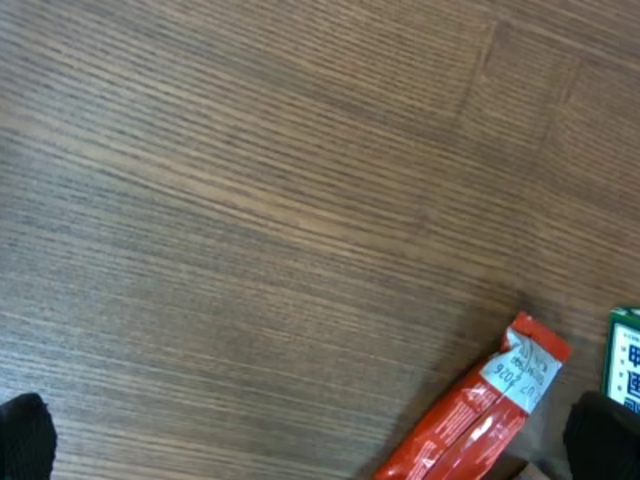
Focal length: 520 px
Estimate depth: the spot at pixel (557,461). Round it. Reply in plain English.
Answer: The spot at pixel (557,461) appears at a camera distance of 22 cm.
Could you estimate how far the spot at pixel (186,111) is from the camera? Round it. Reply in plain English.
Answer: Relative to the camera, the spot at pixel (186,111) sits at a depth of 18 cm.
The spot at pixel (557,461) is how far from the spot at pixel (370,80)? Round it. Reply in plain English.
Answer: From the spot at pixel (370,80) to the spot at pixel (557,461) it is 18 cm.
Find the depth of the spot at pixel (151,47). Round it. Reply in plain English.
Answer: The photo places the spot at pixel (151,47) at a depth of 17 cm.
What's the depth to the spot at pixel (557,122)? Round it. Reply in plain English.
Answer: The photo places the spot at pixel (557,122) at a depth of 20 cm.
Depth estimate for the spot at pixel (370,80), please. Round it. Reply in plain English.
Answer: The z-distance from the camera to the spot at pixel (370,80) is 19 cm.
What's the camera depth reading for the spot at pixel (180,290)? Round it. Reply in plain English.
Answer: The spot at pixel (180,290) sits 19 cm from the camera.
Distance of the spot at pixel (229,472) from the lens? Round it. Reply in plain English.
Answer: Seen from the camera, the spot at pixel (229,472) lies at a depth of 20 cm.
